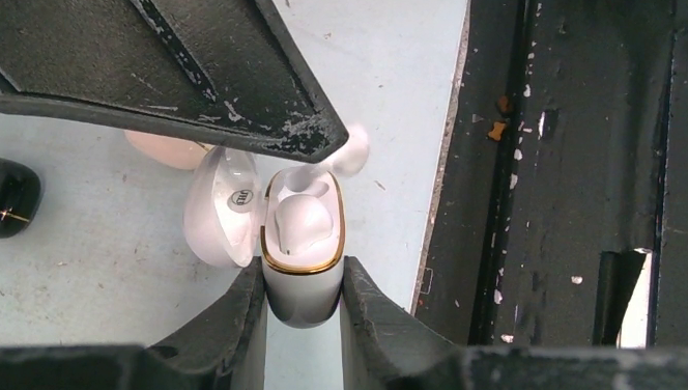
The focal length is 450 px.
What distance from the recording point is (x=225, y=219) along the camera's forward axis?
107 mm

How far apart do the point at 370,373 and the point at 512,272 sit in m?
0.15

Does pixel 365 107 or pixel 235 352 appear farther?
pixel 365 107

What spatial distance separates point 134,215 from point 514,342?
0.20m

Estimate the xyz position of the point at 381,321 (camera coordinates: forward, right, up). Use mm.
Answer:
(91, 8, -26)

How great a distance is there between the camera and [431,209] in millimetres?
215

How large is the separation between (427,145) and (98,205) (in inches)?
7.14

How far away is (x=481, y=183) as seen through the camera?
220 mm

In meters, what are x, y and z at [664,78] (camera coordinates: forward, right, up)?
(0.213, 0.146, 0.053)

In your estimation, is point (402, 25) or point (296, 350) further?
point (402, 25)

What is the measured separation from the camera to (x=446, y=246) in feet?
0.69

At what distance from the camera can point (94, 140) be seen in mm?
254

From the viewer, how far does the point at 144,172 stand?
0.24 meters

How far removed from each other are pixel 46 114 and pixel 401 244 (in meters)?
0.16

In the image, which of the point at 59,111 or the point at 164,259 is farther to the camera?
the point at 164,259

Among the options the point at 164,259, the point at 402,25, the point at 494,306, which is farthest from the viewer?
the point at 402,25

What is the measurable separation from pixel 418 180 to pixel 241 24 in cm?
13.8

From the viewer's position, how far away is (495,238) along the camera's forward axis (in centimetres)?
20.7

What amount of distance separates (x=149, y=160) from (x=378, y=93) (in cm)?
13.1

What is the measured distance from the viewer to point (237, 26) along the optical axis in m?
0.10

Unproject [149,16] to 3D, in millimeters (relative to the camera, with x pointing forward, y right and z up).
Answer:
(92, -41, 38)

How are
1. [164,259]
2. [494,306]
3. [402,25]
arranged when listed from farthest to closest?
[402,25] → [164,259] → [494,306]

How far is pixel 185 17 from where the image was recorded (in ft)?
0.31
